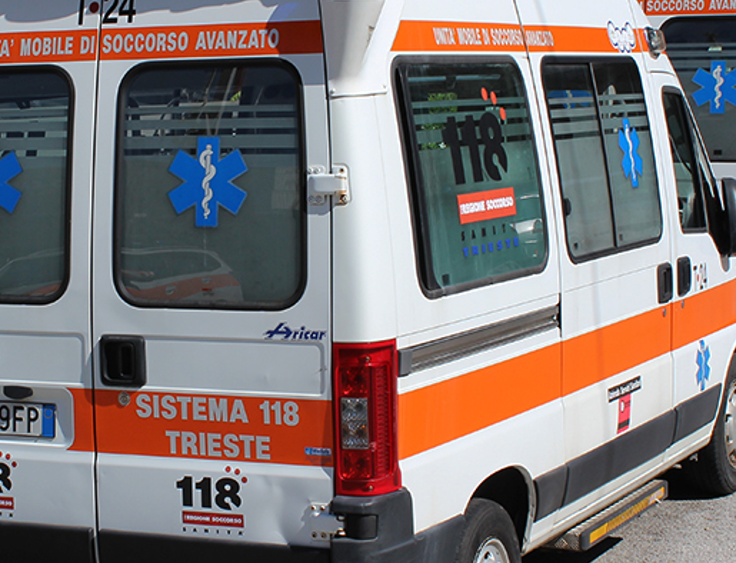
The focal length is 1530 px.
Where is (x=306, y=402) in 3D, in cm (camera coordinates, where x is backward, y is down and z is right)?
(-482, 38, -19)

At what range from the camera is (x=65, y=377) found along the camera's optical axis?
16.7ft

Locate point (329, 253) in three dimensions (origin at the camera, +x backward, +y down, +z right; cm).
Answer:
(-476, -9, -12)

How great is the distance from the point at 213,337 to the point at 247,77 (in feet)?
2.77

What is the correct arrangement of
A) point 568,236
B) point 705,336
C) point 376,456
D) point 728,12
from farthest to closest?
point 728,12 > point 705,336 > point 568,236 > point 376,456

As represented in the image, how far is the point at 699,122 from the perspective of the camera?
9703 mm

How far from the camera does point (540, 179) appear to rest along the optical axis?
5.91 meters

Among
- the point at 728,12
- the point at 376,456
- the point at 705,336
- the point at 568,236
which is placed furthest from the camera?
the point at 728,12

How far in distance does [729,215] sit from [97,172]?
12.4 feet

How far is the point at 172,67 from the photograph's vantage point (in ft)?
16.4

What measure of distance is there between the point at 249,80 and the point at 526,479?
1.90 metres

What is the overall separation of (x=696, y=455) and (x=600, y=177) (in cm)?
223

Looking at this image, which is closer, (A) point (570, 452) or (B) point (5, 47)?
(B) point (5, 47)

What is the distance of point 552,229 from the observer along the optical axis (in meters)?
5.95

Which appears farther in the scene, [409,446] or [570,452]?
[570,452]

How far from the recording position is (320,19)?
190 inches

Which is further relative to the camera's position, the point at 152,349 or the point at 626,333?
the point at 626,333

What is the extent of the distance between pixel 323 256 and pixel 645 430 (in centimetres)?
265

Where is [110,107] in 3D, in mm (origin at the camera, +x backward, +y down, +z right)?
(-5056, -579, -857)

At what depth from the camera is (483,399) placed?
5408 millimetres

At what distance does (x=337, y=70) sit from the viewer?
4.79 m

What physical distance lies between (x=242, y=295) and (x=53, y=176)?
81 cm

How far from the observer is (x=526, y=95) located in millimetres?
5897
